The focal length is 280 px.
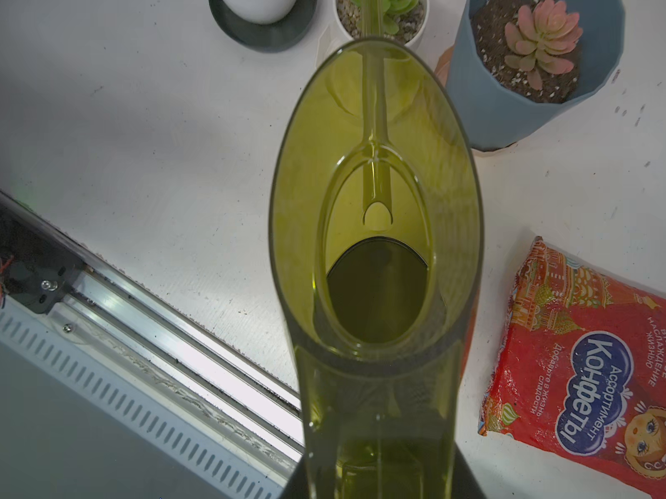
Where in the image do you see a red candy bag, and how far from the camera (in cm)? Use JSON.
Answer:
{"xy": [592, 368], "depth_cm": 26.2}

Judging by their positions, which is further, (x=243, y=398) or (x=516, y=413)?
(x=243, y=398)

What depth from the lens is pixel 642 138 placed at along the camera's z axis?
32.9cm

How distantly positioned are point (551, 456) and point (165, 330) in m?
0.368

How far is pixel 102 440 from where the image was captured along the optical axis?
32.5 centimetres

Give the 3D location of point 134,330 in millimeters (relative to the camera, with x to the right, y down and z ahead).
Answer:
(-223, 87, 338)

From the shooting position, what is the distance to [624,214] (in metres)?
0.321

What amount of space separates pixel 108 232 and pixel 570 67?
0.496 metres

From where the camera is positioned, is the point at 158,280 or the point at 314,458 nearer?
the point at 314,458

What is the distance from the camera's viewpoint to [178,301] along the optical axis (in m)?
0.337

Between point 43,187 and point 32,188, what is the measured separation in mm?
12

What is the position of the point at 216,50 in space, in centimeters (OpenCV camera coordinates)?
(-13.9, -22.7, 36.7)

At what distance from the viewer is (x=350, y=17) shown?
265 mm

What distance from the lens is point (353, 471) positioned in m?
0.059

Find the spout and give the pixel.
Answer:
[371, 65]

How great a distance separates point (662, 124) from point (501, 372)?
0.379m

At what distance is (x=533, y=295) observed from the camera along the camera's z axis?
0.955 feet

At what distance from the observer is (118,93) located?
367 millimetres

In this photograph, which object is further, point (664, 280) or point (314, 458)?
point (664, 280)
